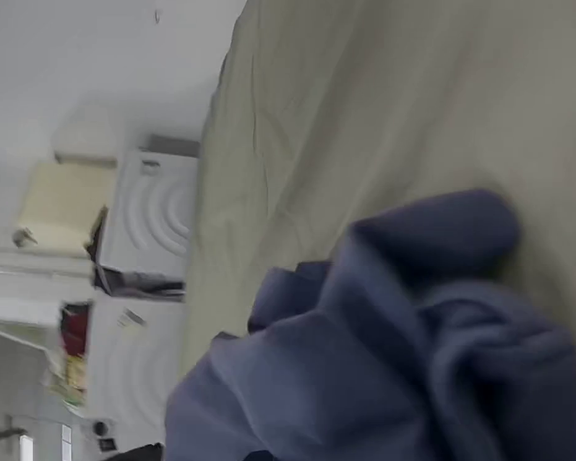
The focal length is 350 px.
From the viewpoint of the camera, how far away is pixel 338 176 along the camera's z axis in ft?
0.478

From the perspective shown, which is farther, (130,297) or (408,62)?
(130,297)

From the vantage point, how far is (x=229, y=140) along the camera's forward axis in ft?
1.650

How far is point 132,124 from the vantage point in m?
1.447

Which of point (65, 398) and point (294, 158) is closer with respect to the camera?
point (294, 158)

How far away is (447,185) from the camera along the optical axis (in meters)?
0.086

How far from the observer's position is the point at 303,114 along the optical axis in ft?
0.654

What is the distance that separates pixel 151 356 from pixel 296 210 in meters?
1.100

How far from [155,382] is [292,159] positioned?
110.1cm

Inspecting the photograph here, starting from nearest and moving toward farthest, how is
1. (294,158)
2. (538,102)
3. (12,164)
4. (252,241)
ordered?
(538,102)
(294,158)
(252,241)
(12,164)

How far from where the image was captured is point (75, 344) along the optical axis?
1043 mm

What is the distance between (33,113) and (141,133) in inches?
20.89

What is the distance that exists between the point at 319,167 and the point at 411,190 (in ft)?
0.236

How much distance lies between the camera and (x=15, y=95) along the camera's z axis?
1.162 m

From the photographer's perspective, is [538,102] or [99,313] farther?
[99,313]

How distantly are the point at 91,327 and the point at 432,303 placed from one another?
1251mm

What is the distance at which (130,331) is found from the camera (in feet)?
3.603

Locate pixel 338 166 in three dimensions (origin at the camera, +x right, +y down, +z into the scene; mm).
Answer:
(21, -27, 147)

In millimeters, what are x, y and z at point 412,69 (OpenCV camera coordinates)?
(39, -53, 104)

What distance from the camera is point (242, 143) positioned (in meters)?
0.393

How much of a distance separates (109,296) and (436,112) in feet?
4.141

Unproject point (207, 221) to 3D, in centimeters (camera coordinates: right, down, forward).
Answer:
(-14.4, -1.9, 62.4)

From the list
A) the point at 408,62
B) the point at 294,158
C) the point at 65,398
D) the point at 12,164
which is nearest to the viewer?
the point at 408,62
